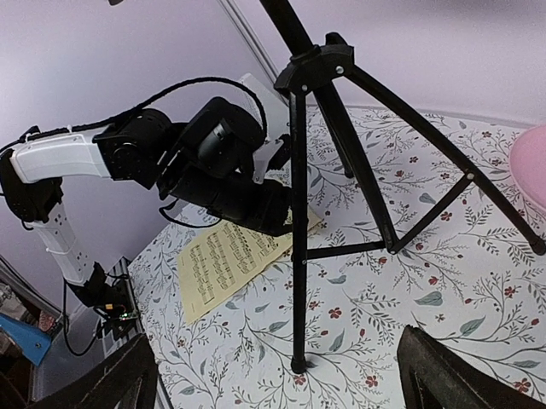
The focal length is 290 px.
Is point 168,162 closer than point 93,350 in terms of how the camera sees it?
Yes

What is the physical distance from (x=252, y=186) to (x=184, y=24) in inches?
25.29

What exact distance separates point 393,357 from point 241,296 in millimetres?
259

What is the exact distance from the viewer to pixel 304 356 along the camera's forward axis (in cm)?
32.4

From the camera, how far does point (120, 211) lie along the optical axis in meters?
0.762

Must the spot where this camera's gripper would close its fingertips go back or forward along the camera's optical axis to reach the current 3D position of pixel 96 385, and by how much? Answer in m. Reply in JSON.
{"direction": "back", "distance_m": 0.035}

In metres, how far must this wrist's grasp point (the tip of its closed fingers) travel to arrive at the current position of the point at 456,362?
0.060

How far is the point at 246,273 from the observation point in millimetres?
482

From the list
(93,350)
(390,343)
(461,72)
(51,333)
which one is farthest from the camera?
(51,333)

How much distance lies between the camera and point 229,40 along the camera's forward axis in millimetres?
787

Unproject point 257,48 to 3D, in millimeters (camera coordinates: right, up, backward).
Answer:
(-54, 484, -825)

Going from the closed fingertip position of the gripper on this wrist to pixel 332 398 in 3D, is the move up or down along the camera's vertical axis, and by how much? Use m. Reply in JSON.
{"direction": "down", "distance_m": 0.164}

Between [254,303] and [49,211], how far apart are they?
374 millimetres

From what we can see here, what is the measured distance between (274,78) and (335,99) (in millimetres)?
734

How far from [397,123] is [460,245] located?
33.0 centimetres

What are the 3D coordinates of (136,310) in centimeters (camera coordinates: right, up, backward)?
(-30.3, -23.7, -56.2)

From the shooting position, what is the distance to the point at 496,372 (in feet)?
0.631

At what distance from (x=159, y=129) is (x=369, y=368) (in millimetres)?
350

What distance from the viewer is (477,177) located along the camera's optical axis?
0.216 meters

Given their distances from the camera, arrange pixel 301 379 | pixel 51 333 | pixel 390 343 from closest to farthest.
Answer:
pixel 390 343 < pixel 301 379 < pixel 51 333

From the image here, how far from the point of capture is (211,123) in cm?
26.8

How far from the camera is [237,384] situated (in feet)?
1.104

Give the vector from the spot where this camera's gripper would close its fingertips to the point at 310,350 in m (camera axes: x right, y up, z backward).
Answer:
(0.043, -0.130, -0.234)

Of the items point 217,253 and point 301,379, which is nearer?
point 301,379

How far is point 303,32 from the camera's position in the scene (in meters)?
0.193

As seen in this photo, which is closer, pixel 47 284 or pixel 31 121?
pixel 31 121

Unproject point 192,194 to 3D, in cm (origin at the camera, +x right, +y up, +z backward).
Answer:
(-9.1, 0.9, -31.3)
